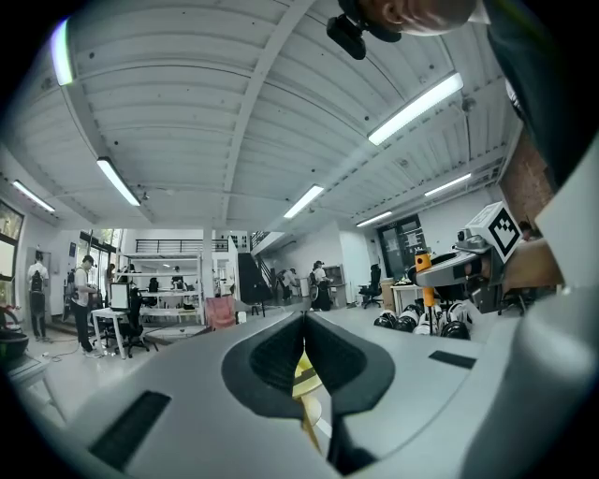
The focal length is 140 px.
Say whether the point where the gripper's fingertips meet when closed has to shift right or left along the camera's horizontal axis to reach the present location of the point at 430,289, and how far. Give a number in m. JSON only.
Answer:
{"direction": "right", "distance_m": 0.191}

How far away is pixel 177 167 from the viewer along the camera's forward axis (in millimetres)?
1595

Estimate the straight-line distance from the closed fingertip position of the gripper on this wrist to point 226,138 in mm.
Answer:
2093

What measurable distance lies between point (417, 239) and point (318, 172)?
4633 millimetres

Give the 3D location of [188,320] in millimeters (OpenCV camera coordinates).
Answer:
(-2338, 1623, 2237)

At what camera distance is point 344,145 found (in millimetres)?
1793

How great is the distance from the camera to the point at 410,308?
179.1cm

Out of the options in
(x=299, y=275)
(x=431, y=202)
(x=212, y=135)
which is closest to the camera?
(x=212, y=135)

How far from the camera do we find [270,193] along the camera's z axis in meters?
2.816

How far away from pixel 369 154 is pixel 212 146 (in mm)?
2317

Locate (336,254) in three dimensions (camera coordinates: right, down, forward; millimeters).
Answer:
(1117, 428, 4529)

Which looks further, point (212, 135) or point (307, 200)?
point (307, 200)

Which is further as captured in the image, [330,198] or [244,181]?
[330,198]

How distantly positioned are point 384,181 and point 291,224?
2942 mm

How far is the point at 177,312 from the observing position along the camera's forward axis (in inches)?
83.05

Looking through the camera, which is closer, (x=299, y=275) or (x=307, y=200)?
(x=307, y=200)

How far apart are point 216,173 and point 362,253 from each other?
482.4 centimetres

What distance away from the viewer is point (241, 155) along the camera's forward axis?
5.717 ft

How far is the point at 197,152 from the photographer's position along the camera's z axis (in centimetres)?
146.8

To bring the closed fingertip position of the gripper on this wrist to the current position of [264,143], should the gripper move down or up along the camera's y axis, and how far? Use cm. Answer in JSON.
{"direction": "up", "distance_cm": 135.5}

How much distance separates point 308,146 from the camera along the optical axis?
176.9 cm

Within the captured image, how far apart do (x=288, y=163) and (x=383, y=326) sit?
9.135ft

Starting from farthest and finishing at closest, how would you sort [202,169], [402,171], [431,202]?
[431,202] > [402,171] > [202,169]

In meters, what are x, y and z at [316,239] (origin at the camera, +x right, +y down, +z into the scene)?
(0.544, -0.069, 5.223)

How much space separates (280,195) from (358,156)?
5.616 feet

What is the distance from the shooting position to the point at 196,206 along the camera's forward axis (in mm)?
2729

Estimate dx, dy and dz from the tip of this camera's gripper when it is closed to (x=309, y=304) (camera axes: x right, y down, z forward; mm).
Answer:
(223, 1974, 4243)
